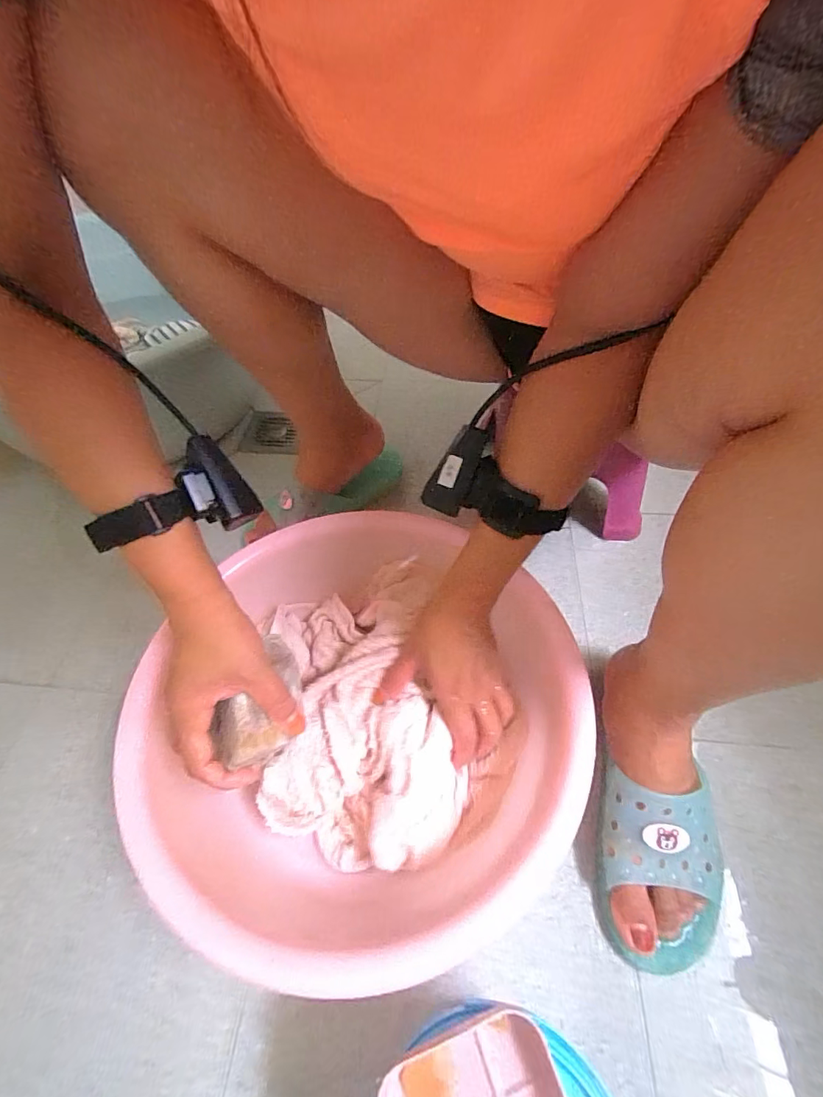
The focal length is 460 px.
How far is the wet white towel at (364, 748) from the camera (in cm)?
43.4
